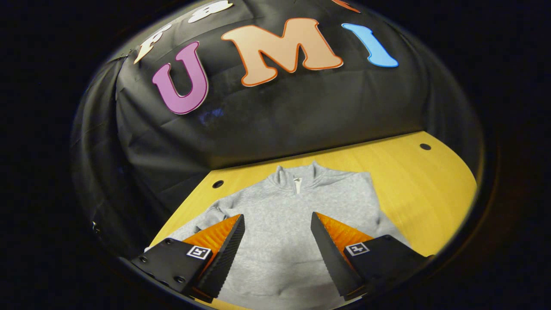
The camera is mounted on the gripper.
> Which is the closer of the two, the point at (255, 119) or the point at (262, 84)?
The point at (262, 84).
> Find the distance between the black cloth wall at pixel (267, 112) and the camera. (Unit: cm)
46.1 centimeters.
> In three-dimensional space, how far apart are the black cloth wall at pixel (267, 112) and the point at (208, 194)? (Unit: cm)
40.4 centimeters.
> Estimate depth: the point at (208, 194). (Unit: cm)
45.9 centimeters.
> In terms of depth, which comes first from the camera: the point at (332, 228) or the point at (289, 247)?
The point at (332, 228).
